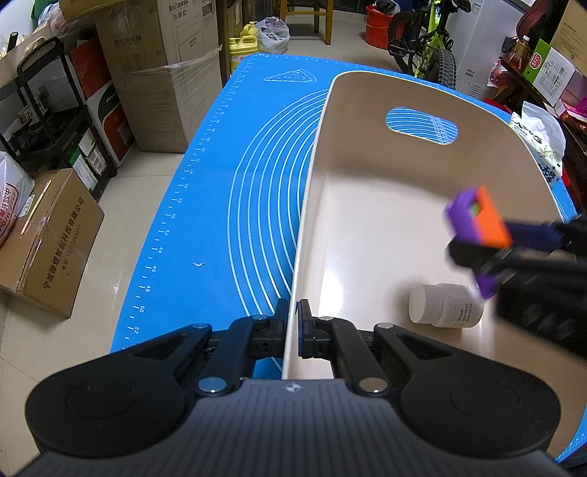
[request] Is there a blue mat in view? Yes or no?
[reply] yes
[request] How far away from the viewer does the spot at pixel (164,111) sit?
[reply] 76.8 cm
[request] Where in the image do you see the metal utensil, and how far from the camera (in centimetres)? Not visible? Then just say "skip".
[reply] skip
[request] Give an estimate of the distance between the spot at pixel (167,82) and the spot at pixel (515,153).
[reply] 86.6 cm
